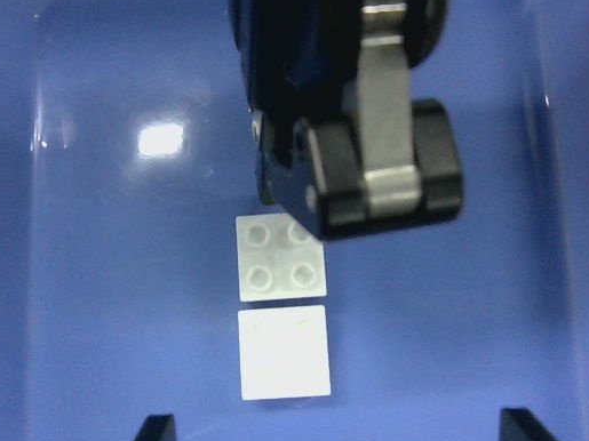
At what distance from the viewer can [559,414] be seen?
0.663 feet

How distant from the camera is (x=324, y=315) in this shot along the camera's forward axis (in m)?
0.193

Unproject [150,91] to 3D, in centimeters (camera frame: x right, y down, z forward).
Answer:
(-6.2, -5.6, 23.1)

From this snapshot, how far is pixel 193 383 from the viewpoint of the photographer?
211 millimetres

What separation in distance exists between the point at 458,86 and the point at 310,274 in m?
0.103

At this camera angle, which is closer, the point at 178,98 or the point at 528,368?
the point at 528,368

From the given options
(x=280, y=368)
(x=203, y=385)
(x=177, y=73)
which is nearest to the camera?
(x=280, y=368)

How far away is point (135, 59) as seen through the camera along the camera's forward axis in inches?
9.20

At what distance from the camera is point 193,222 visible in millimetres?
221

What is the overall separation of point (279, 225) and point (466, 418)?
0.341 feet

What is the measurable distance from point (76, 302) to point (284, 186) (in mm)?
141

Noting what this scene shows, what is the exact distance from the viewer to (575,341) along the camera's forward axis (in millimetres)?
204

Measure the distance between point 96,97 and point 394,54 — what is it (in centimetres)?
17.9

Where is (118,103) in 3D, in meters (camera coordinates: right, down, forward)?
(-0.076, -0.051, 0.231)

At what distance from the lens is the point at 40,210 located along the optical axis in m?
0.226

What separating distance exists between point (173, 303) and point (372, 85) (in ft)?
0.505

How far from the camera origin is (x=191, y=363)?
21.3 centimetres

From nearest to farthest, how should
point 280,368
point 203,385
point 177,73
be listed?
point 280,368 → point 203,385 → point 177,73

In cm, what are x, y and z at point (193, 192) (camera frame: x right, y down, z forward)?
(-4.2, -1.2, 22.3)

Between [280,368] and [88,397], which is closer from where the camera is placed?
[280,368]

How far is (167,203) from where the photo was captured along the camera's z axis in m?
0.223

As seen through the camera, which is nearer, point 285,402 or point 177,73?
point 285,402

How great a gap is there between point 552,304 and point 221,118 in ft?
0.507
